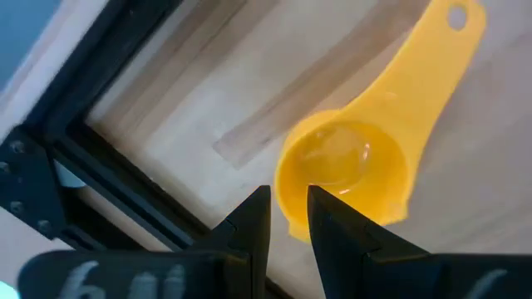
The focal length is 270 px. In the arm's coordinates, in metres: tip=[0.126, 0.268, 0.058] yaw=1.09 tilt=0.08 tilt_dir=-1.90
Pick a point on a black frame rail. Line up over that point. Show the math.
Black frame rail: at (125, 178)
Where the gripper would land: (292, 148)
Error right in the picture ≈ -0.107 m
Error up in the picture ≈ -0.021 m
Picture right, in the arm's axes = (cos(yaw), sin(yaw)) = (cos(1.09), sin(1.09)) = (0.462, 0.887)
Picture up, in the arm's axes = (-sin(yaw), cos(yaw)) = (-0.887, 0.462)
Move = error right * picture right + error up * picture up = -0.107 * (0.462, 0.887) + (-0.021) * (-0.887, 0.462) = (-0.031, -0.105) m
Goal = tip + move = (0.126, 0.268) + (-0.031, -0.105) = (0.095, 0.163) m
Distance to move = sqrt((-0.031)^2 + (-0.105)^2) = 0.109 m
Lined up before the move (within 0.02 m)? 0.109 >= 0.02, so no
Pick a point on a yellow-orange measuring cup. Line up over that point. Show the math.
Yellow-orange measuring cup: at (353, 162)
Where the gripper would land: (292, 148)
Error right in the picture ≈ 0.038 m
Error up in the picture ≈ -0.010 m
Picture right, in the arm's axes = (cos(yaw), sin(yaw)) = (cos(1.09), sin(1.09)) = (0.462, 0.887)
Picture up, in the arm's axes = (-sin(yaw), cos(yaw)) = (-0.887, 0.462)
Move = error right * picture right + error up * picture up = 0.038 * (0.462, 0.887) + (-0.010) * (-0.887, 0.462) = (0.026, 0.029) m
Goal = tip + move = (0.126, 0.268) + (0.026, 0.029) = (0.152, 0.297) m
Distance to move = sqrt(0.026^2 + 0.029^2) = 0.039 m
Lined up before the move (within 0.02 m)? 0.039 >= 0.02, so no
